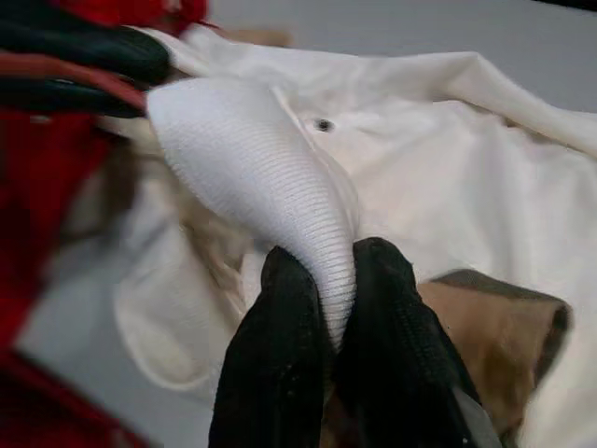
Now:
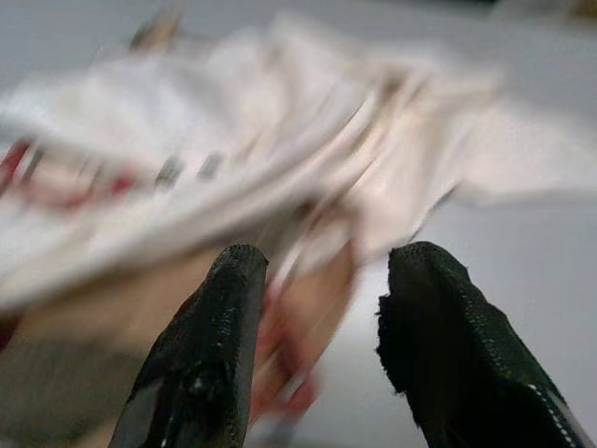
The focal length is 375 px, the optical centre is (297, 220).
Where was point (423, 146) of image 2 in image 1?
out of view
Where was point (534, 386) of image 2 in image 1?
on the gripper
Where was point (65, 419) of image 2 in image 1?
out of view
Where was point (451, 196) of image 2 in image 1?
out of view
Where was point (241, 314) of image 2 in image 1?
on the gripper
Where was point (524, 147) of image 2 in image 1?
out of view
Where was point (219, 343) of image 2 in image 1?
on the gripper
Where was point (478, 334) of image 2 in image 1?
on the gripper
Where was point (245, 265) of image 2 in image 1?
on the gripper
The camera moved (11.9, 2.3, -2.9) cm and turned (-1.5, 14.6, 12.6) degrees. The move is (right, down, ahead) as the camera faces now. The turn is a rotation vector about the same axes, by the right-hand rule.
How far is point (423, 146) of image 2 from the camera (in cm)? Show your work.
Same point in image 1: out of view, so can't triangulate
Estimated depth ≈ 26.5 cm
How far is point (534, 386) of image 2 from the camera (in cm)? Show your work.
Same point in image 1: it moves with the camera, so can't triangulate
Estimated depth ≈ 5.9 cm
